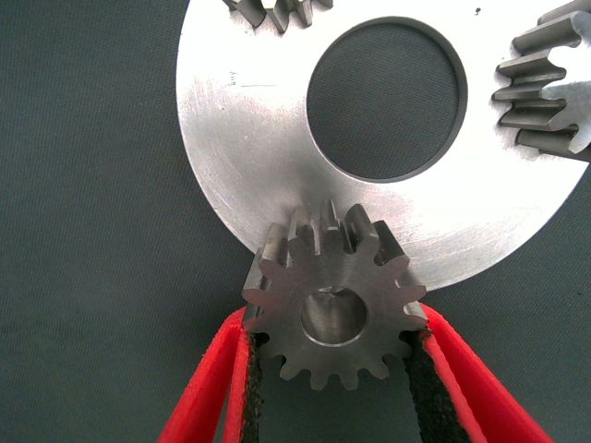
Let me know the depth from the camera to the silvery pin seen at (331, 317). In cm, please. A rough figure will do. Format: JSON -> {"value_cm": 9}
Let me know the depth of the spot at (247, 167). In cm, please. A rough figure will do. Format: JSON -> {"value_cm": 12}
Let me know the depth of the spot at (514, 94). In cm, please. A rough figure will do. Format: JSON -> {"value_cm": 10}
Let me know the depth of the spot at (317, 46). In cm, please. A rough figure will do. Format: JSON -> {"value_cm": 11}
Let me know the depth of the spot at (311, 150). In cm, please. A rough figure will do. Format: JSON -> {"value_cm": 12}
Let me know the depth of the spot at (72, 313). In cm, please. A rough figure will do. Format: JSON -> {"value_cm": 15}
